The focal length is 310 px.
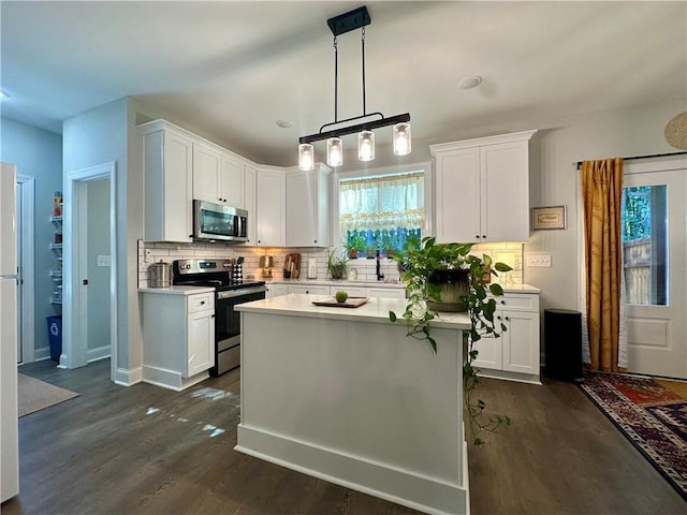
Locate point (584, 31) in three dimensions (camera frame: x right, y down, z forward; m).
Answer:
(1.62, -1.52, 2.08)

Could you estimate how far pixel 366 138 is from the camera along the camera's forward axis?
1.88m

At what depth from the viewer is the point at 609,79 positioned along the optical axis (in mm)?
2670

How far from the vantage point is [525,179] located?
124 inches

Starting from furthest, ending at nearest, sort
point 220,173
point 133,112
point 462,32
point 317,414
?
point 220,173 > point 133,112 > point 462,32 > point 317,414

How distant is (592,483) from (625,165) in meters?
3.07

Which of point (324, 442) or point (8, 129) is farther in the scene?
point (8, 129)

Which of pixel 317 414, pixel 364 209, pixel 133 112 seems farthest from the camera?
pixel 364 209

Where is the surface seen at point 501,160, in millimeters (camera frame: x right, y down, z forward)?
(1650, -1012, 3225)

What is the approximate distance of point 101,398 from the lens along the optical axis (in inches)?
103

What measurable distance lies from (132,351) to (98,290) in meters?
1.27

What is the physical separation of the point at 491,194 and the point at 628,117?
1.55 m

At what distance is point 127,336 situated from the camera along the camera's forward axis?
9.57 ft

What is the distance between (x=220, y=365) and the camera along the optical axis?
3.14 metres

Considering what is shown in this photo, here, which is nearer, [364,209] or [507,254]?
[507,254]

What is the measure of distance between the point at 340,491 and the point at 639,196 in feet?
12.6

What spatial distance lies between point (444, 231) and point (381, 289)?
0.96 metres

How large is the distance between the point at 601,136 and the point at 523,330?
7.29 ft

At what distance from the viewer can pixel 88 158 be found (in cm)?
316

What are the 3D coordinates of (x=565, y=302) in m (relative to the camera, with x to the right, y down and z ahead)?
(2.40, 0.48, 3.35)

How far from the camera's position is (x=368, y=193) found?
14.0 ft

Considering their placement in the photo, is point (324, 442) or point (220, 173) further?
point (220, 173)

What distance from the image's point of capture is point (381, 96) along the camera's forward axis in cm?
292
